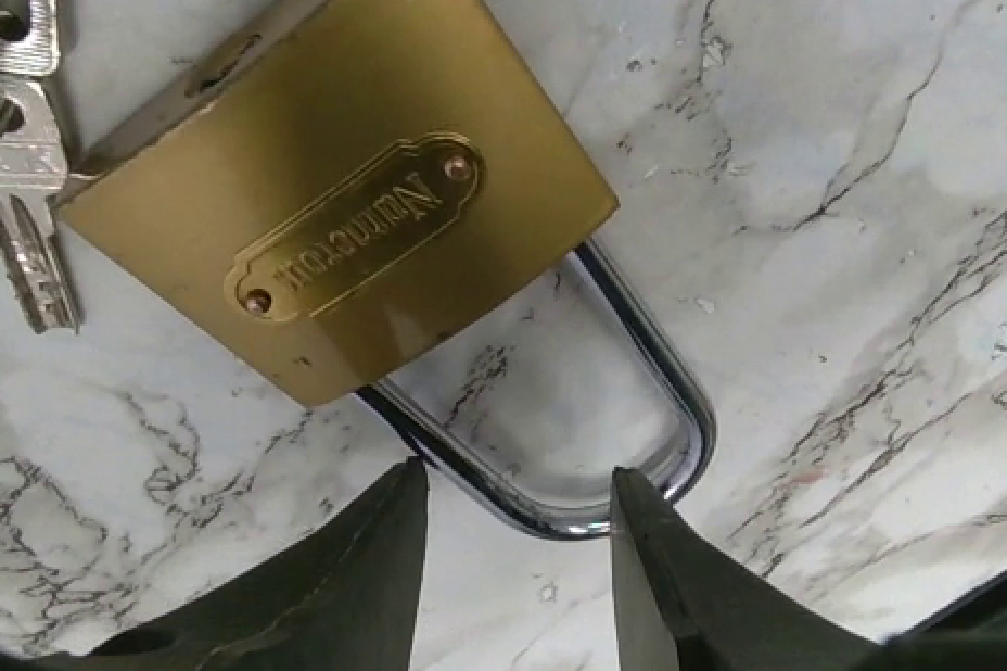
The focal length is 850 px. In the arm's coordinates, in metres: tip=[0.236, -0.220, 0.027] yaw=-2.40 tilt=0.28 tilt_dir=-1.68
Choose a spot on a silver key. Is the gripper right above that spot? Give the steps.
Silver key: pixel (11, 185)
Where the gripper would land: (505, 432)
Gap right in the picture ≈ -0.062 m
Gap up in the picture ≈ 0.060 m
Picture right, in the arm's axes = (cos(yaw), sin(yaw)) = (cos(-2.40), sin(-2.40)) = (-0.737, -0.675)
Picture up, in the arm's axes = (-sin(yaw), cos(yaw)) = (0.675, -0.737)
Move = gap right · picture right + gap up · picture up = -0.062 · (-0.737, -0.675) + 0.060 · (0.675, -0.737) = (0.086, -0.002) m
Target = tip + move = (0.236, -0.220) + (0.086, -0.002) = (0.322, -0.222) m
Distance to move = √(0.086² + (-0.002)²) = 0.086 m
Lined up (within 0.02 m)? 0.086 ≥ 0.02, so no
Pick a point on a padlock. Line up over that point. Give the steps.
Padlock: pixel (363, 172)
Where the gripper would land: (505, 432)
Gap right in the picture ≈ -0.018 m
Gap up in the picture ≈ 0.062 m
Picture right, in the arm's axes = (cos(yaw), sin(yaw)) = (cos(-2.40), sin(-2.40)) = (-0.737, -0.675)
Picture up, in the arm's axes = (-sin(yaw), cos(yaw)) = (0.675, -0.737)
Move = gap right · picture right + gap up · picture up = -0.018 · (-0.737, -0.675) + 0.062 · (0.675, -0.737) = (0.055, -0.034) m
Target = tip + move = (0.236, -0.220) + (0.055, -0.034) = (0.291, -0.254) m
Distance to move = √(0.055² + (-0.034)²) = 0.065 m
Lined up before the move (within 0.02 m)? 0.065 ≥ 0.02, so no
